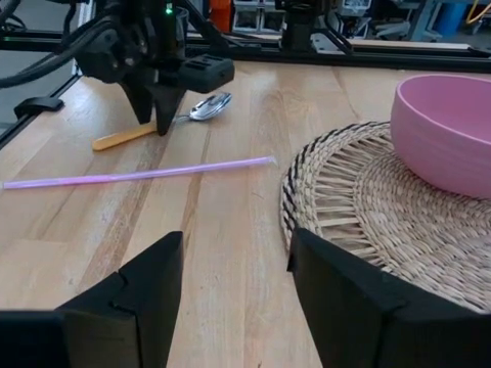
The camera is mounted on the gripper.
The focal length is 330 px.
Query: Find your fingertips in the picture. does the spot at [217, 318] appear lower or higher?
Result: The spot at [217, 318] is lower in the picture.
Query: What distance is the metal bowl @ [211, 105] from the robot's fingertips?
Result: Around 0.34 metres to the metal bowl @ [211, 105].
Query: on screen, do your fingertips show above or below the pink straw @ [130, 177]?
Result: In the image, the fingertips are below the pink straw @ [130, 177].
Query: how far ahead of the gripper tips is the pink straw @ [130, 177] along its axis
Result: About 0.22 metres, forward only.
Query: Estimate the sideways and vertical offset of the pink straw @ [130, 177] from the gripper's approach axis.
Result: Move 0.08 metres to the left and 0.05 metres down.
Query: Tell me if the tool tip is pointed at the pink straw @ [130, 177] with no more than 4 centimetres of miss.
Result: No
